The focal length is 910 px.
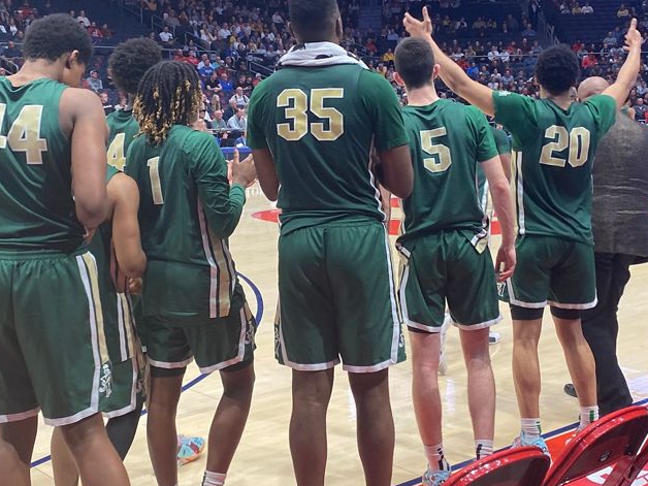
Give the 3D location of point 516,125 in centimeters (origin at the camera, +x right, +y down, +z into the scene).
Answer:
(86, -52, 403)

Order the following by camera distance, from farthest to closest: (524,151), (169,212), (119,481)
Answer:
(524,151)
(169,212)
(119,481)

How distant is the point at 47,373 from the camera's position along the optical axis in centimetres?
264

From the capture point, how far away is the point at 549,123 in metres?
4.02

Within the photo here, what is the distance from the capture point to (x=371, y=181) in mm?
3107

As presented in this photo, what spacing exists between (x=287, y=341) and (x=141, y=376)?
1.94 feet

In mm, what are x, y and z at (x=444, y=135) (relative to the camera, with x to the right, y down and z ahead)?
(495, -443, 3727)

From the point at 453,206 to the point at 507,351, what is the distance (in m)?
2.53

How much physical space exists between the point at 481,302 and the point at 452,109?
806 mm

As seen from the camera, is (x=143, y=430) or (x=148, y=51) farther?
(x=143, y=430)

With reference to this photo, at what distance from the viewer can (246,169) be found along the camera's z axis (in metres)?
3.61

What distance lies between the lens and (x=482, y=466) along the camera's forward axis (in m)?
2.35

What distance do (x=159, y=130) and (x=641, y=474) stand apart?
2.10 meters

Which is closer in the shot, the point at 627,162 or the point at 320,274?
the point at 320,274

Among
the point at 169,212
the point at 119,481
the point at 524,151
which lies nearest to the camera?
the point at 119,481

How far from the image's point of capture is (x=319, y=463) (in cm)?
315

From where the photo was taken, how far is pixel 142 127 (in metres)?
3.40

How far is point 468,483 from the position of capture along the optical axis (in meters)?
2.30

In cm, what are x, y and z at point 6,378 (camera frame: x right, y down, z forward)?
(-95, 40, 271)

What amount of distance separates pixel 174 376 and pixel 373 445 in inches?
31.9

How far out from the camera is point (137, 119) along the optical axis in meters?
3.45

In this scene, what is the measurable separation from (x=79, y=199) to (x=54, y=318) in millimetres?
355

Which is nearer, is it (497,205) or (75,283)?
(75,283)
